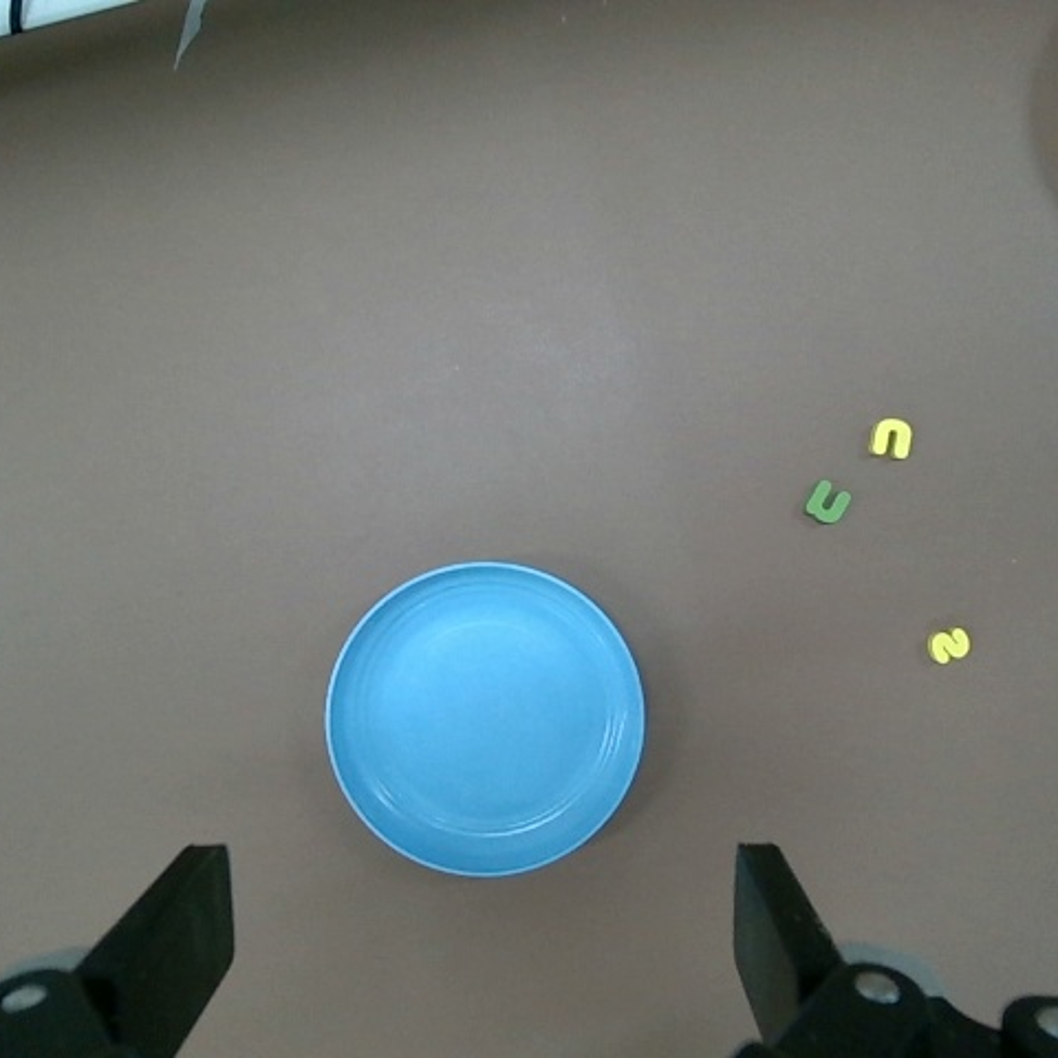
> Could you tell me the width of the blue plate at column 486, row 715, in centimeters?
19.7 centimeters
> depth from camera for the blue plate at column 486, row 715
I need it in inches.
21.7 inches
